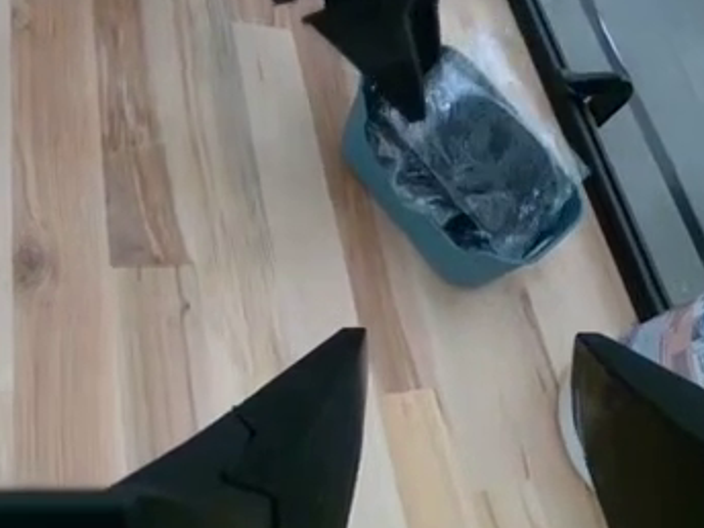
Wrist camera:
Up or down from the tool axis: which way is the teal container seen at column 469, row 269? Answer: down
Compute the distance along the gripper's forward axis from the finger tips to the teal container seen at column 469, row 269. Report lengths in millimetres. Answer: 281 mm
